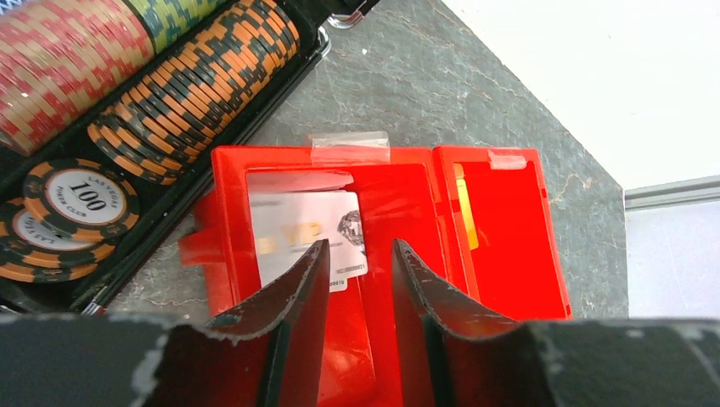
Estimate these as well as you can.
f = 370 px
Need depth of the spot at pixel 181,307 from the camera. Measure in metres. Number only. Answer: 0.186
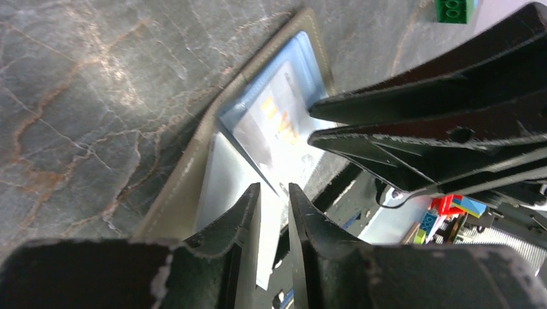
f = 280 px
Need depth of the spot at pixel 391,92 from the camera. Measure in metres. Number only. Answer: 0.160
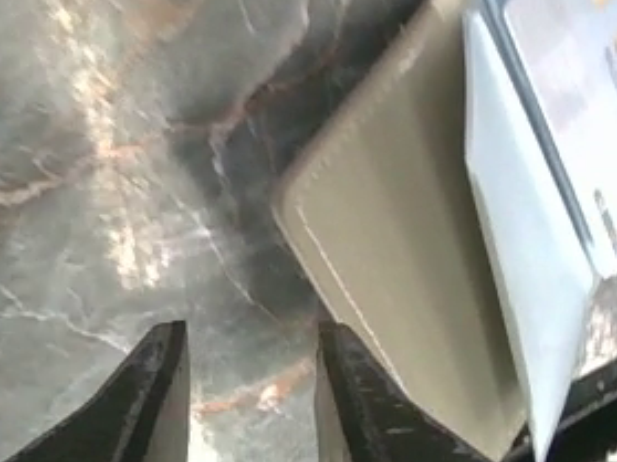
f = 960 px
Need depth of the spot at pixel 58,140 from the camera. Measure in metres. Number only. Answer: 0.174
